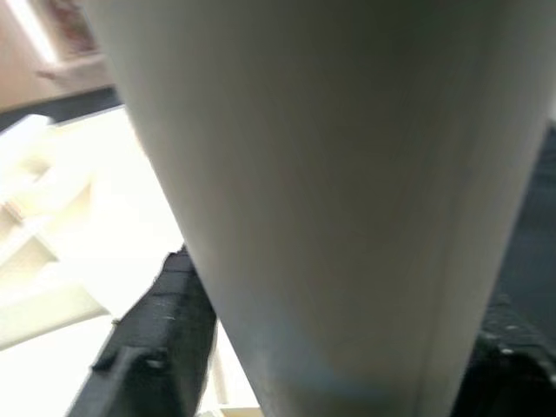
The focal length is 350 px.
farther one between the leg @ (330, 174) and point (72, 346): Point (72, 346).
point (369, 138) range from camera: 4.4 cm.
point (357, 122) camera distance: 4.3 cm.
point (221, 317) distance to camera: 6.5 cm.
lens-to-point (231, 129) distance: 4.5 cm.
